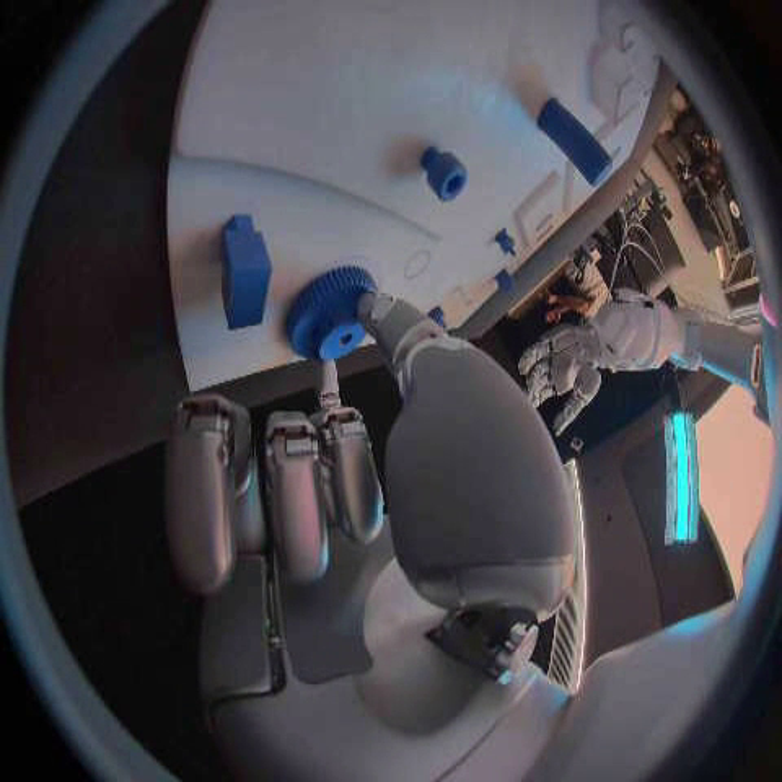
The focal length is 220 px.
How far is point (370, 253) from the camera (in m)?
0.12
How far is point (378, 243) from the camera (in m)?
0.11
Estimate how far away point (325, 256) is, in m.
0.10
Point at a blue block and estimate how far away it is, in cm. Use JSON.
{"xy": [246, 269], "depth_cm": 5.2}
